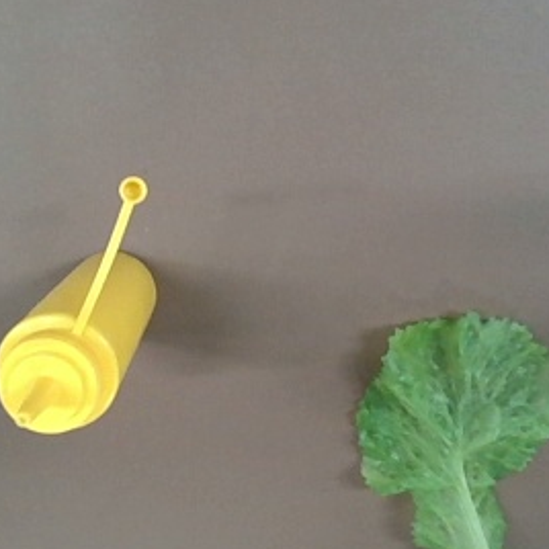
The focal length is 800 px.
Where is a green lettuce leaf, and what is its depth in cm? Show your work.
Location: (461, 404)
Endpoints: (359, 433), (520, 470)
Apparent span = √((520 - 359)² + (470 - 433)²) = 165 px
True span ≈ 9.8 cm
Distance = focal length × true span / apparent span = 800 × 9.8 / 165 = 47.5 cm
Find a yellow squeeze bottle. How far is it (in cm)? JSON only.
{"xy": [60, 363], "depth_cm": 29.0}
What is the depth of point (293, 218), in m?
0.432
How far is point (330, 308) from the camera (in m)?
0.444
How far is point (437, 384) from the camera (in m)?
0.436
